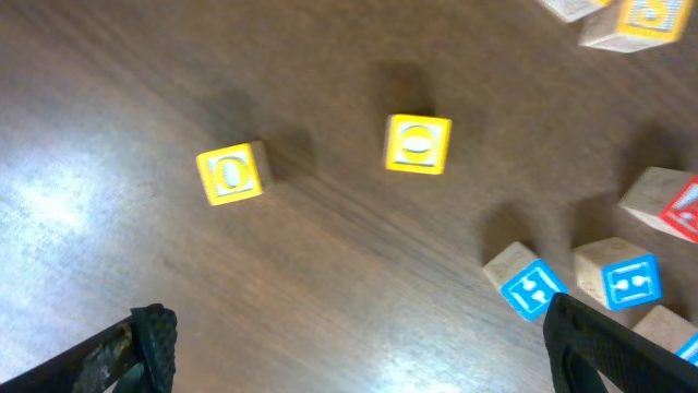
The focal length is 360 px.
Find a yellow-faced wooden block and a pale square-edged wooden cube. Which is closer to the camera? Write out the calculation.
Yellow-faced wooden block: at (233, 167), depth ≈ 19.8 cm
Pale square-edged wooden cube: at (636, 25), depth ≈ 17.5 cm
Comparison: 17.5 < 19.8
Closer to the camera: pale square-edged wooden cube
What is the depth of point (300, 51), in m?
0.212
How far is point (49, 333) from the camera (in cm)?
26.0
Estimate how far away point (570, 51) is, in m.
0.208
